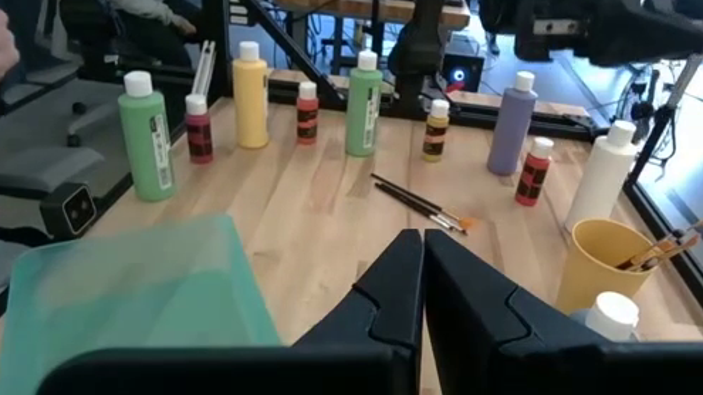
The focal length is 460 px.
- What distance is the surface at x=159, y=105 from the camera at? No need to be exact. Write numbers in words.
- Twenty-two inches
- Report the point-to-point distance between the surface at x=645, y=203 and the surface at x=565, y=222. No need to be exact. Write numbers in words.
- Six inches
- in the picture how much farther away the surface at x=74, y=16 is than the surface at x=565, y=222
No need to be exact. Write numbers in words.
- Eight inches
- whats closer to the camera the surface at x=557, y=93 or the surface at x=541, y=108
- The surface at x=541, y=108
